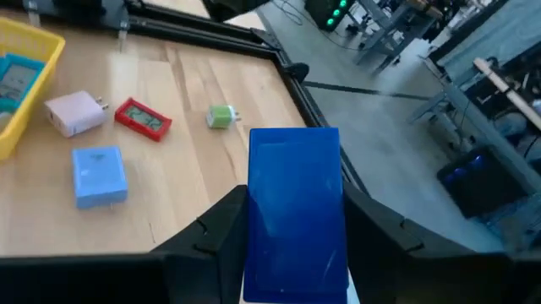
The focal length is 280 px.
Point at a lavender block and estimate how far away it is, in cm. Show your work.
Pixel: (100, 176)
Endpoints: (97, 147), (102, 205)
Size in the image = sqrt((102 - 97)^2 + (205 - 147)^2) = 58 px
Real size ≈ 6.2 cm
Depth = focal length * real size / size in the image = 280 * 6.2 / 58 = 29.9 cm
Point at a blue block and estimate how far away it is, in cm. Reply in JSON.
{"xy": [294, 203], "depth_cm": 9.6}
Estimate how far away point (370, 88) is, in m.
3.012
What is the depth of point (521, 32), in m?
3.767
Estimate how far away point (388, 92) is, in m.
3.191
